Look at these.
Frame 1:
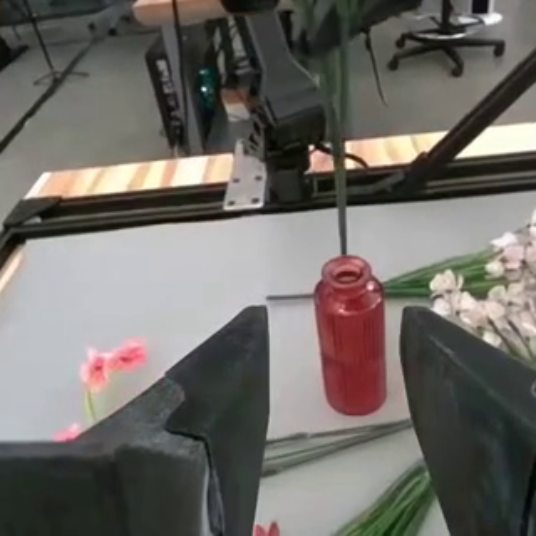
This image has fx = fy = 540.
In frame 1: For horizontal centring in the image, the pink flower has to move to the right.
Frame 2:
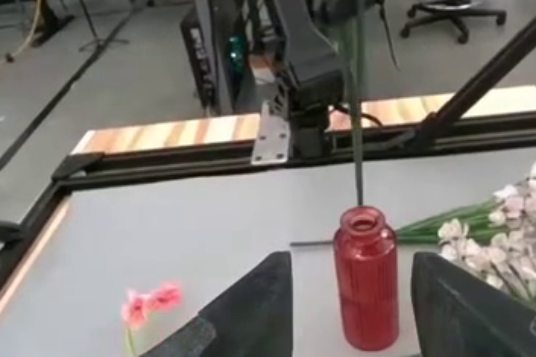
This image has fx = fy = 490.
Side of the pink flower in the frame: left.
